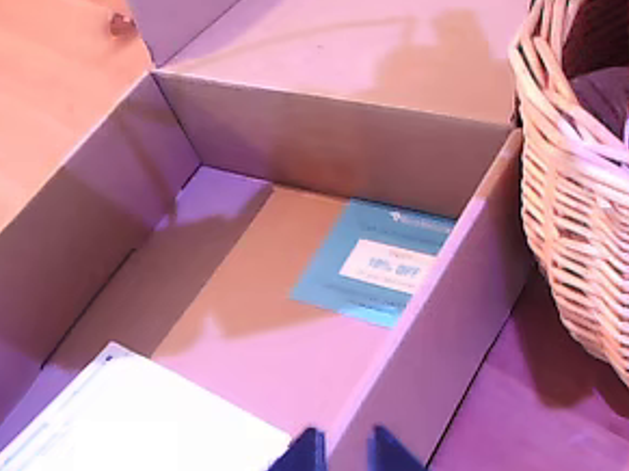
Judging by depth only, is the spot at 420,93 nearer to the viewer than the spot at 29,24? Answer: Yes
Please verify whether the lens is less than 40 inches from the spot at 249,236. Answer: Yes
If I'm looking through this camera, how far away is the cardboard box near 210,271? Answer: 18.2 inches, roughly.
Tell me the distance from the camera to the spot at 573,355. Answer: It's roughly 14.6 inches from the lens.
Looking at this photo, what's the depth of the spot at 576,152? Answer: Close to 10.9 inches.
